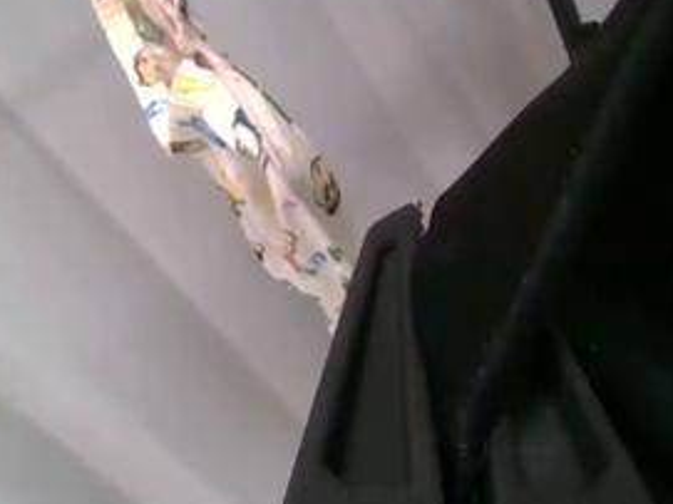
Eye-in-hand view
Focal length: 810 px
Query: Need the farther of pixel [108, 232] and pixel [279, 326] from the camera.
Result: pixel [279, 326]
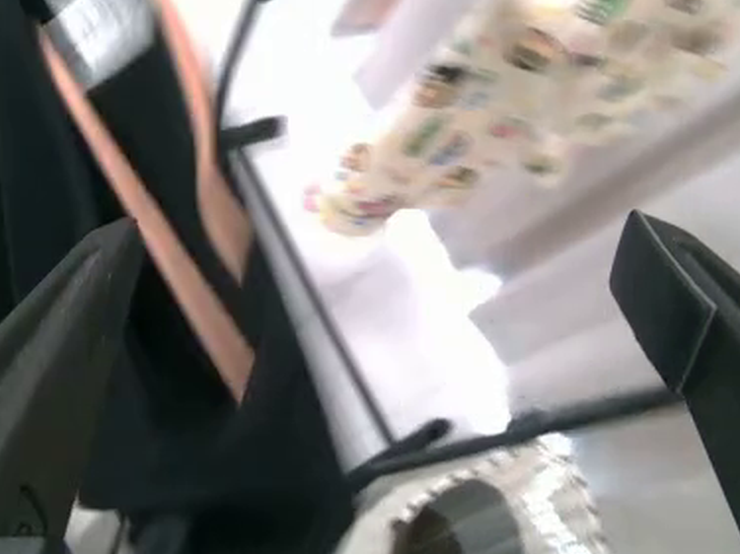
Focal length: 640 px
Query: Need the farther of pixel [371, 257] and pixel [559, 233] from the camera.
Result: pixel [371, 257]
